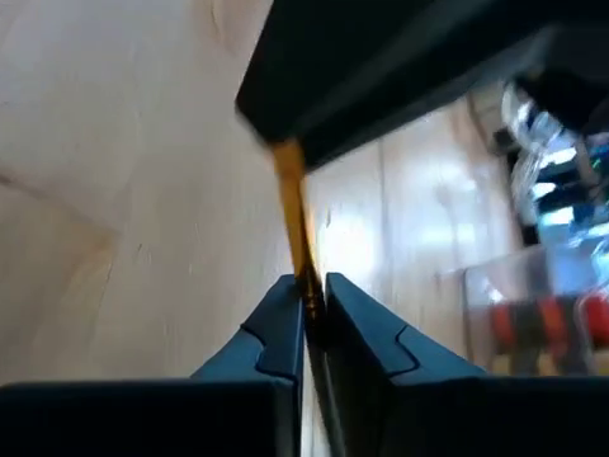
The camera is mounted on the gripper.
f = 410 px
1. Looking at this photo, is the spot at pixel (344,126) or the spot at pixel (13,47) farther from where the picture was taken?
The spot at pixel (13,47) is the farther one.
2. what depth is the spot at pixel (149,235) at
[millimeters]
Its depth is about 111 millimetres.
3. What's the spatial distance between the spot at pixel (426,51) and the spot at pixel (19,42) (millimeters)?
Best guess: 94 millimetres.
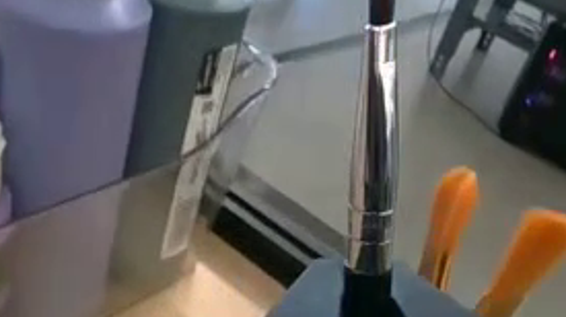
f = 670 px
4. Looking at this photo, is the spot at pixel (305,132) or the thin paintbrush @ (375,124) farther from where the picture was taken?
The spot at pixel (305,132) is the farther one.
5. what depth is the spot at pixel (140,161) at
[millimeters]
Its depth is about 254 millimetres.
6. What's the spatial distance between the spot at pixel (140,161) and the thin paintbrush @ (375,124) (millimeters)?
Best guess: 175 millimetres.
